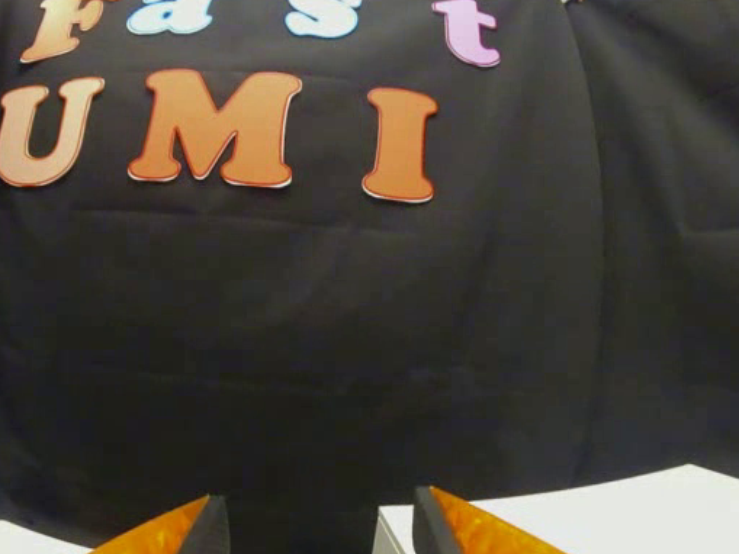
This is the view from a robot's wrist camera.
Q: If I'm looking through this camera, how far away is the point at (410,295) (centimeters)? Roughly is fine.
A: I'd estimate 103 cm.
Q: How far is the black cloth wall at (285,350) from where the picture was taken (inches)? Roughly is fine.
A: Its depth is about 39 in.
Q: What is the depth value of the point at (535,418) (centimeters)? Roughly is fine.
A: 107 cm.
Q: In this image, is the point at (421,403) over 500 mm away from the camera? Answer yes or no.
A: yes
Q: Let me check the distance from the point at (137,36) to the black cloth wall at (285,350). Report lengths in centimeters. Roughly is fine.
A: Just about 100 cm.
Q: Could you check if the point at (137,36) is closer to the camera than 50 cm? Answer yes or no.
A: no
